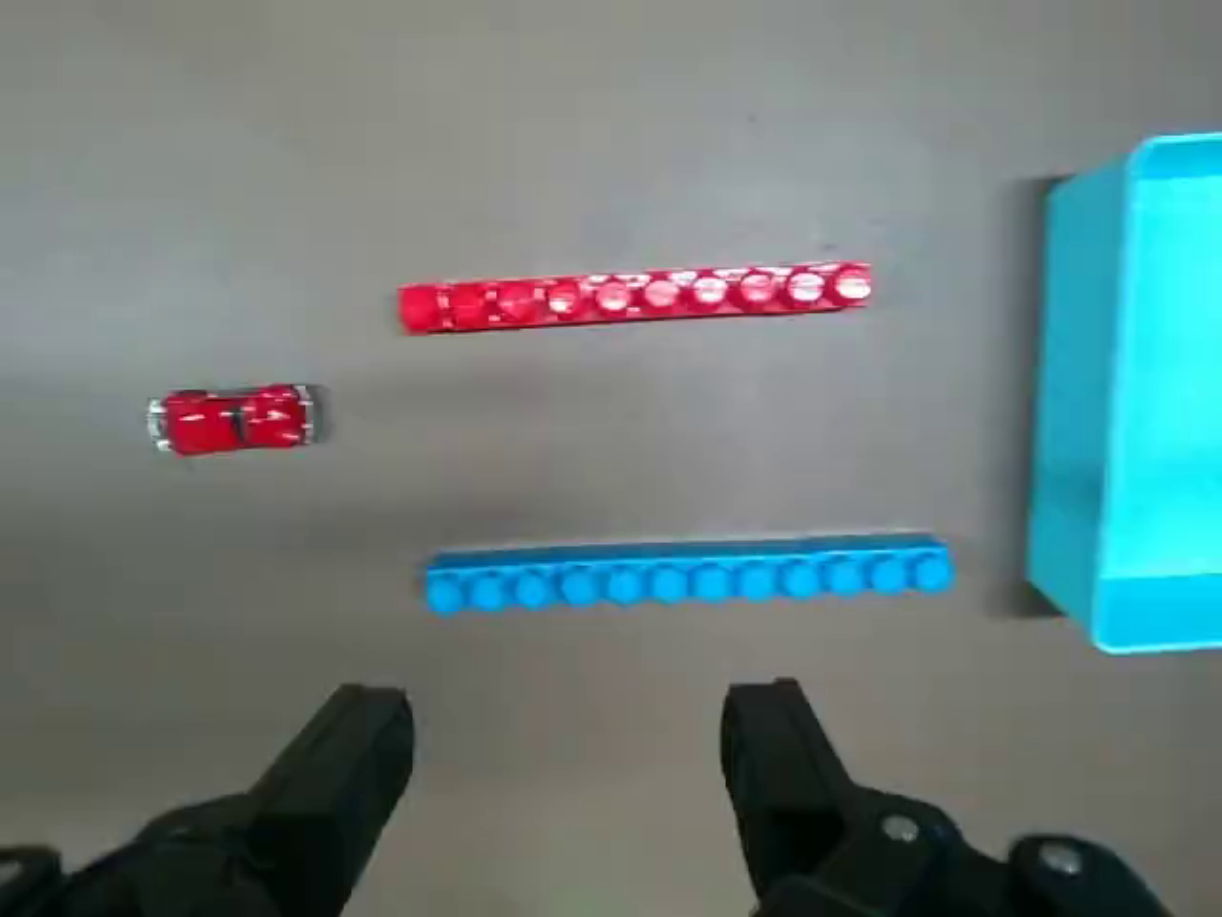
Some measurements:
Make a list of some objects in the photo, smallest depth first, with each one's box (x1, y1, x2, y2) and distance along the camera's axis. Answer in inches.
1. red toy brick strip: [399, 262, 873, 334]; 19.1 in
2. red toy car: [147, 384, 315, 457]; 20.0 in
3. blue toy brick strip: [426, 533, 955, 615]; 20.4 in
4. blue plastic bin: [1027, 134, 1222, 653]; 22.2 in

